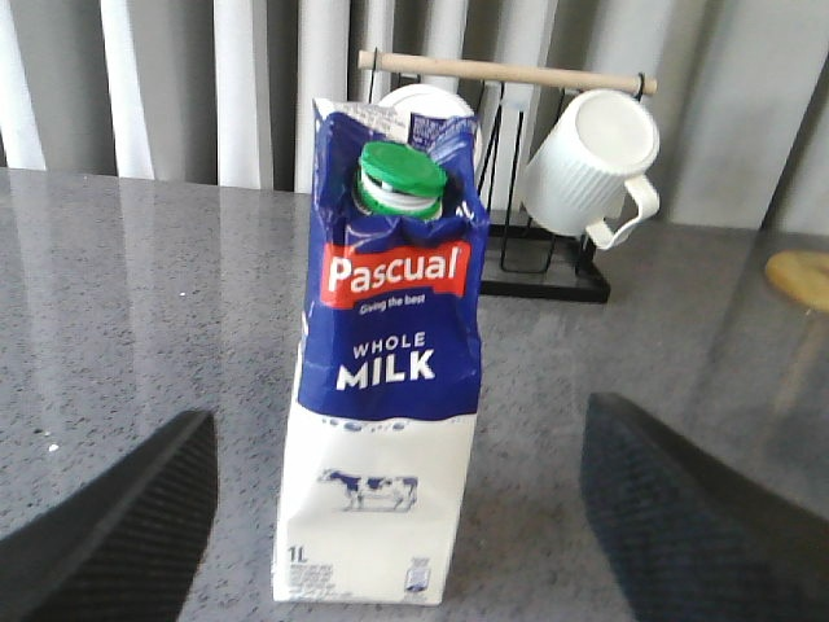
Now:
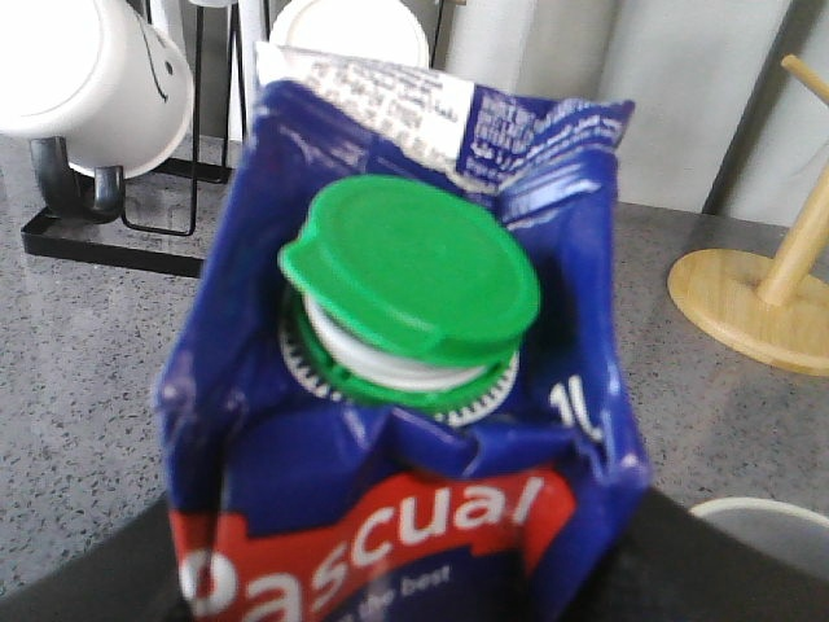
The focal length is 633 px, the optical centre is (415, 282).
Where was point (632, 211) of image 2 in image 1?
[716, 231]
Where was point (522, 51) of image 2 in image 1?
hidden
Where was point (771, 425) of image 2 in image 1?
out of view
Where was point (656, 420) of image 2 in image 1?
[807, 356]
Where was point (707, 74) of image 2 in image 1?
[764, 129]
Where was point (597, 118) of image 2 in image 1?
moved
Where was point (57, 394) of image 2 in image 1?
hidden
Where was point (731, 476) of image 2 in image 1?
out of view
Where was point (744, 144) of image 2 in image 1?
[789, 176]
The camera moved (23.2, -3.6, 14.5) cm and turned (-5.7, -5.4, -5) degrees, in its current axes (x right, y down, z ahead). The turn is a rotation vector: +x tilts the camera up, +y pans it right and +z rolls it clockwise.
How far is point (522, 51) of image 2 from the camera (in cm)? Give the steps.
Match in image 1: hidden, so can't triangulate
Estimated depth ≈ 49.4 cm
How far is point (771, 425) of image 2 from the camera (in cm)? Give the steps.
Match in image 1: out of view, so can't triangulate
Estimated depth ≈ 35.5 cm
